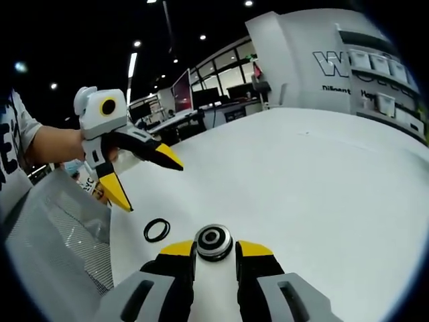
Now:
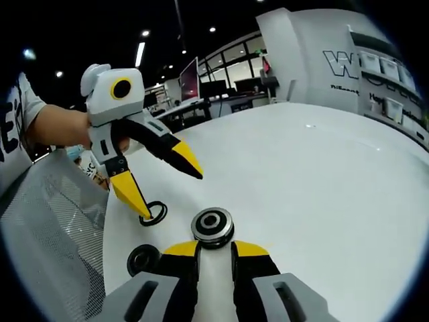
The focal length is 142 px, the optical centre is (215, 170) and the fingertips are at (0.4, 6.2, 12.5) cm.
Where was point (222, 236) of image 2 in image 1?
[222, 250]
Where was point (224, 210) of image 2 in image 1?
[222, 226]
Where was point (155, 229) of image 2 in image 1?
[160, 244]
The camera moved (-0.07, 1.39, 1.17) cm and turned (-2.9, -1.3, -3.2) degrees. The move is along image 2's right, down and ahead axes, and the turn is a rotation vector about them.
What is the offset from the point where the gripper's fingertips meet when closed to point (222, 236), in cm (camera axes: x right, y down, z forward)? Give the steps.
Same point in image 1: (222, 250)
Lens distortion: too large to triangulate
Depth ~ 11.9 cm
Right of the camera ~ 0.6 cm
Down from the camera ~ 6.0 cm
From the fingertips = (right, down, depth) - fingertips = (0.6, 6.0, 11.9) - (0.4, 6.2, 12.5) = (0.2, -0.2, -0.6) cm
Between the fingers? yes
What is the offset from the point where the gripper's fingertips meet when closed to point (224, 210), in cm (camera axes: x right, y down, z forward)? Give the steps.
Same point in image 1: (222, 226)
Lens distortion: small
Without the rotation = (222, 226) rotated by (2.9, 1.3, 3.2) degrees = (222, 218)
Disparity in y = 218 - 210 = 8 px, too small to triangulate
Depth ~ 14.1 cm
Right of the camera = (x - centre x) * depth / focal length = (224 - 215) * 14.1 / 142 = 0.9 cm
Down from the camera = (y - centre y) * depth / focal length = (210 - 170) * 14.1 / 142 = 4.0 cm
From the fingertips = (right, down, depth) - fingertips = (0.9, 4.0, 14.1) - (0.4, 6.2, 12.5) = (0.5, -2.2, 1.6) cm
Between the fingers? no
